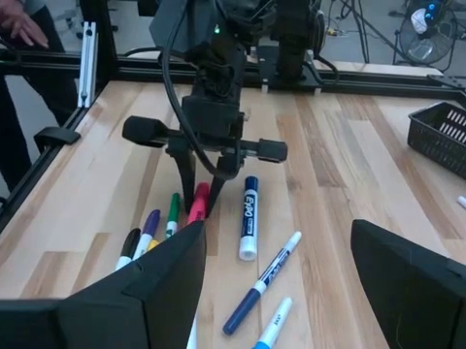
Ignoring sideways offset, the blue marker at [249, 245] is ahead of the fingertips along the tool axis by 18.6 centimetres.
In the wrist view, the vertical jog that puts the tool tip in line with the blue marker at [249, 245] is 12.8 centimetres down.
